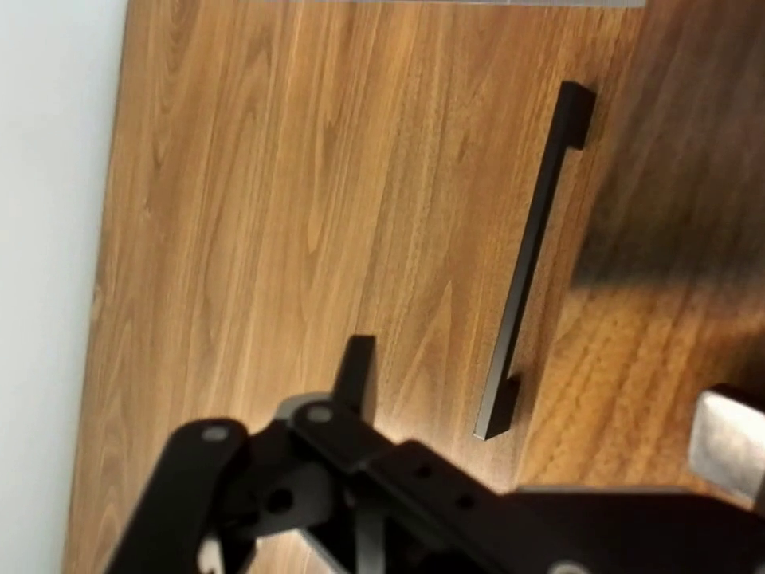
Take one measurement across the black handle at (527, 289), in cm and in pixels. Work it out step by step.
Real size ~ 21.7 cm
Endpoints: (490, 438), (580, 85)
Size in pixels = sqrt((580 - 490)**2 + (438 - 85)**2) = 364 px
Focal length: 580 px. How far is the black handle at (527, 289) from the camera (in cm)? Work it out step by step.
Depth = focal length * real size / size in pixels = 580 * 21.7 / 364 = 34.6 cm
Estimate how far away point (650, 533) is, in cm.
8.6
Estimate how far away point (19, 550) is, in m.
0.691
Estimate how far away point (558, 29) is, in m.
0.362
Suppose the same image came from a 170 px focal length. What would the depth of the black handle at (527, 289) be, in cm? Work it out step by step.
Depth = focal length * real size / size in pixels = 170 * 21.7 / 364 = 10.1 cm
